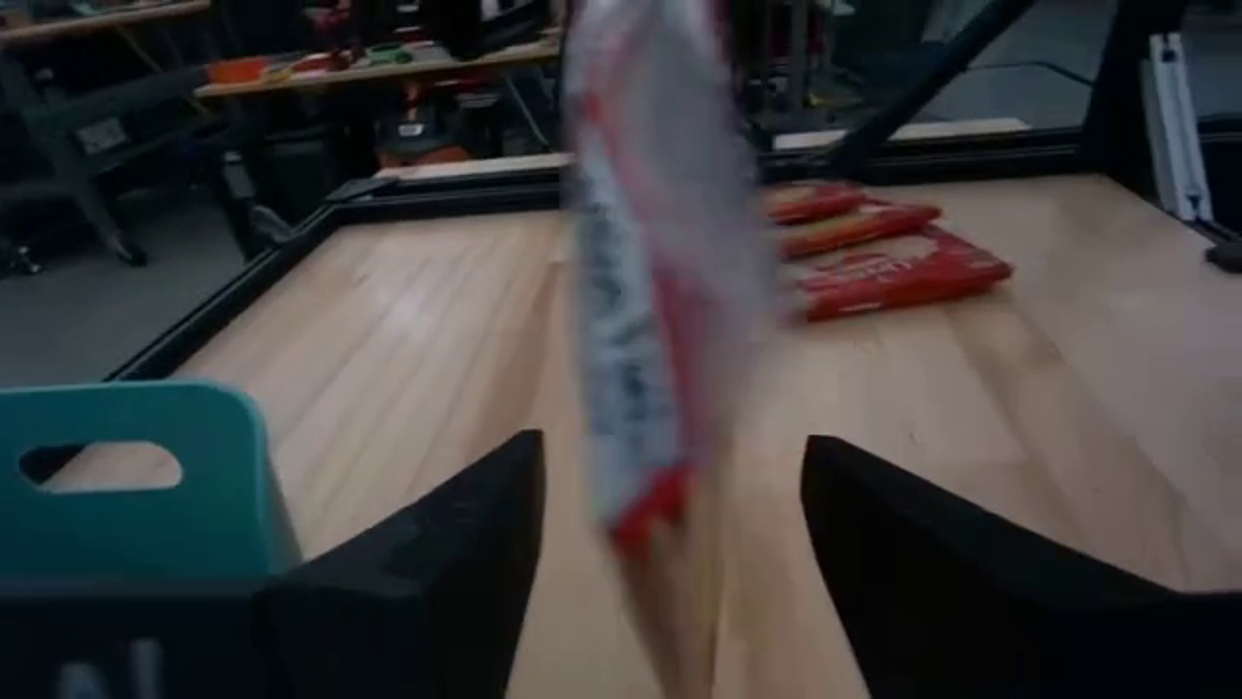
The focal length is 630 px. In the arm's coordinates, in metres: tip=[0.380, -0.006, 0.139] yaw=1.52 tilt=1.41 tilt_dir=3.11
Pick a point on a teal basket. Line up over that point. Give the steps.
Teal basket: at (196, 531)
Going straight down, the gripper lands: below the image
Offset right in the image ≈ -0.179 m
Offset up in the image ≈ 0.083 m
Image right, in the arm's axes = (cos(yaw), sin(yaw)) = (cos(1.52), sin(1.52)) = (0.051, 0.999)
Image up, in the arm's axes = (-sin(yaw), cos(yaw)) = (-0.999, 0.051)
Move = offset right × image right + offset up × image up = -0.179 × (0.051, 0.999) + 0.083 × (-0.999, 0.051) = (-0.092, -0.175) m
Target = tip + move = (0.380, -0.006) + (-0.092, -0.175) = (0.288, -0.181) m
Length of the move = √((-0.092)² + (-0.175)²) = 0.198 m
Already lined up (within 0.02 m)? 0.198 ≥ 0.02, so no
